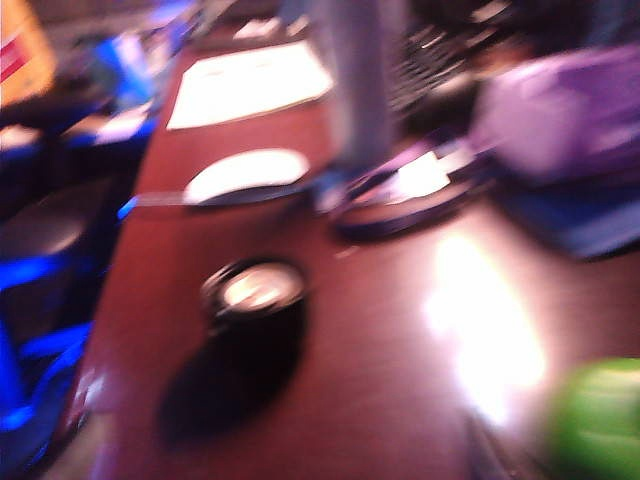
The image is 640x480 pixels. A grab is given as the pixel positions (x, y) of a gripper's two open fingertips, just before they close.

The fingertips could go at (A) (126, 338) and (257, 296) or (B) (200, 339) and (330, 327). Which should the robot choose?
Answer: B

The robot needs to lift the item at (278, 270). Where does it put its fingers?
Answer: [[197, 339], [329, 299]]

